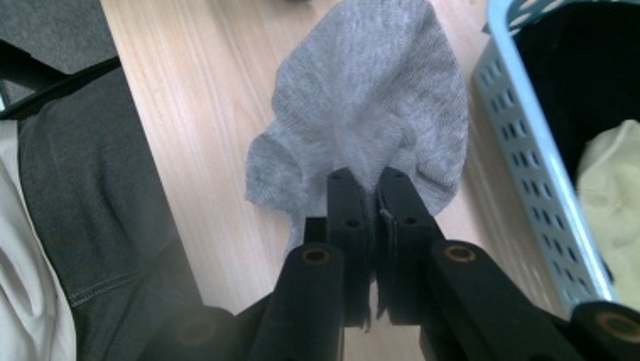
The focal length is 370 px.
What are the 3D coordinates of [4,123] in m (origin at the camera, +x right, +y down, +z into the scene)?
(-0.330, -0.059, 0.392)

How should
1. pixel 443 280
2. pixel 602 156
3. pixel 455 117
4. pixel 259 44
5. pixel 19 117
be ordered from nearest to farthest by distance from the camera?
pixel 443 280, pixel 455 117, pixel 602 156, pixel 259 44, pixel 19 117

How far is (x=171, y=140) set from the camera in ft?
0.848

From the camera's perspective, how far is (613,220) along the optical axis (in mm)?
193

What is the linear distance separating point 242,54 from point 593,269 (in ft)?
0.733

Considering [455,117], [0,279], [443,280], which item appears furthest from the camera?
[0,279]

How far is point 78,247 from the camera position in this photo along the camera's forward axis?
0.359m

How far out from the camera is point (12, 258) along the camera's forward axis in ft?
1.060

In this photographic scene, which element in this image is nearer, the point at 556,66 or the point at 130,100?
the point at 556,66

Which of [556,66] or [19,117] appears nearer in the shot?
[556,66]

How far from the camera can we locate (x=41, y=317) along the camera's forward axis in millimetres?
324

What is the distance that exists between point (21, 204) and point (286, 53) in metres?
0.300

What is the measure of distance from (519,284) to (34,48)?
1.456 meters

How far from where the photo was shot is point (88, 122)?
0.357 metres

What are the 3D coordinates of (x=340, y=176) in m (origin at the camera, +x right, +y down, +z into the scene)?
(0.006, -0.001, 0.113)

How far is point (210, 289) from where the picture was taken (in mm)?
254

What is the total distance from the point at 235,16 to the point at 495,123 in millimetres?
180

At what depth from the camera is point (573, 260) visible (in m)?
0.158

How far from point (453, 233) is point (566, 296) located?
0.065 metres

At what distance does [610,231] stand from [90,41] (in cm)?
132.7

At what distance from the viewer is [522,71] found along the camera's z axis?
0.133m

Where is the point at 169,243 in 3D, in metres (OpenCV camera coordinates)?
(-0.164, 0.069, 0.408)

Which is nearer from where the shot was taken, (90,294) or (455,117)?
(455,117)
